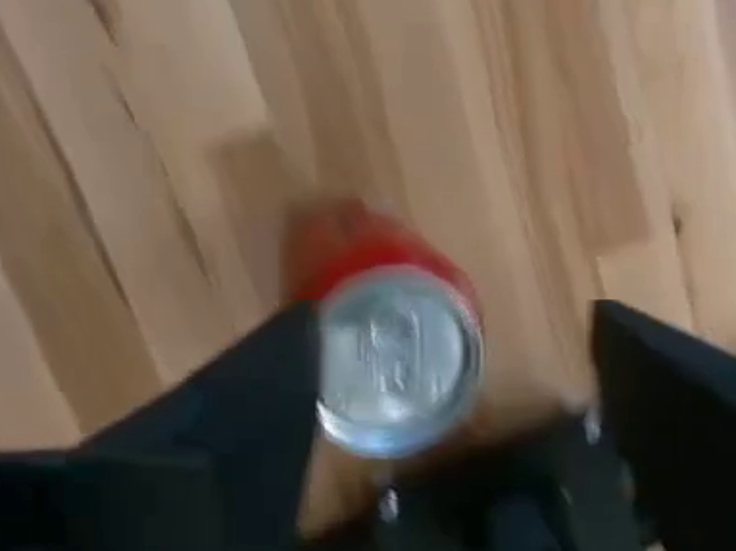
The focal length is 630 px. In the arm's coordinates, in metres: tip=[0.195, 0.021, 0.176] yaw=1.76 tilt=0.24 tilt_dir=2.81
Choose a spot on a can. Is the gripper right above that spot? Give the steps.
Can: pixel (391, 292)
Where the gripper would land: (388, 196)
Gap right in the image ~ -0.009 m
Gap up in the image ~ -0.011 m
Image right, in the arm's axes = (cos(yaw), sin(yaw)) = (cos(1.76), sin(1.76)) = (-0.188, 0.982)
Image up, in the arm's axes = (-sin(yaw), cos(yaw)) = (-0.982, -0.188)
Move = gap right * image right + gap up * image up = -0.009 * (-0.188, 0.982) + (-0.011) * (-0.982, -0.188) = (0.012, -0.007) m
New position = tip + move = (0.195, 0.021) + (0.012, -0.007) = (0.207, 0.014) m
Distance to move = sqrt(0.012**2 + (-0.007)**2) = 0.014 m
Lined up (within 0.02 m)? 0.014 < 0.02, so yes
